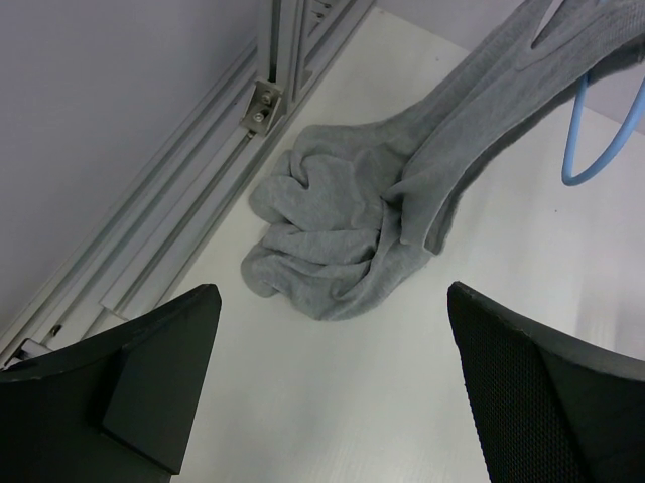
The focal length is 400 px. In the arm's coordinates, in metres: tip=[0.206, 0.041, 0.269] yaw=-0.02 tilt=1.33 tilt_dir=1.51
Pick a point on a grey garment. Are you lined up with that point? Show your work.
Grey garment: at (357, 203)
Where the gripper would land if it went straight down: (279, 379)
Gap right in the image ≈ 0.071 m
Gap up in the image ≈ 0.183 m
Image right, in the arm's axes = (cos(yaw), sin(yaw)) = (cos(-0.02), sin(-0.02)) = (1.000, -0.020)
Image up, in the arm's axes = (-sin(yaw), cos(yaw)) = (0.020, 1.000)
Move = gap right × image right + gap up × image up = 0.071 × (1.000, -0.020) + 0.183 × (0.020, 1.000) = (0.075, 0.182) m
Goal = tip + move = (0.206, 0.041) + (0.075, 0.182) = (0.281, 0.223) m
Distance to move = √(0.075² + 0.182²) = 0.197 m
Lined up (within 0.02 m)? 0.197 ≥ 0.02, so no
